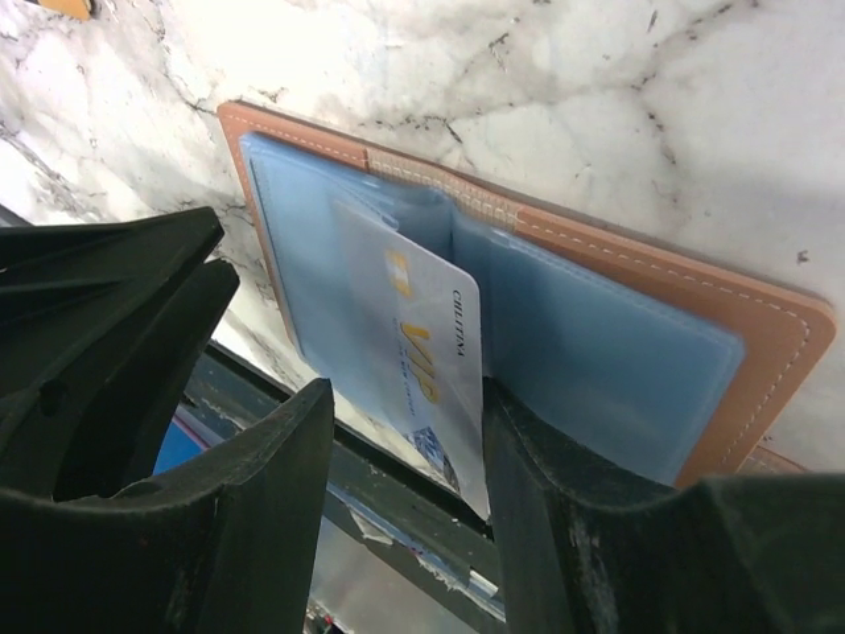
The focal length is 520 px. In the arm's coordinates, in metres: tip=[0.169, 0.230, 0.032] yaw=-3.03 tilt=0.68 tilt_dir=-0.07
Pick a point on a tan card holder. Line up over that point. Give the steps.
Tan card holder: pixel (787, 326)
Going straight down, the gripper lands at: (414, 378)
Error right in the image ≈ 0.073 m
Error up in the image ≈ 0.054 m
Image right, in the arm's axes = (cos(yaw), sin(yaw)) = (cos(-3.03), sin(-3.03)) = (-0.994, -0.111)
Image up, in the arm's axes = (-sin(yaw), cos(yaw)) = (0.111, -0.994)
Move = error right * image right + error up * image up = 0.073 * (-0.994, -0.111) + 0.054 * (0.111, -0.994) = (-0.067, -0.062) m
Goal = tip + move = (0.169, 0.230) + (-0.067, -0.062) = (0.102, 0.168) m
Length of the move = sqrt((-0.067)^2 + (-0.062)^2) = 0.091 m
Lined up already (within 0.02 m)? 0.091 >= 0.02, so no
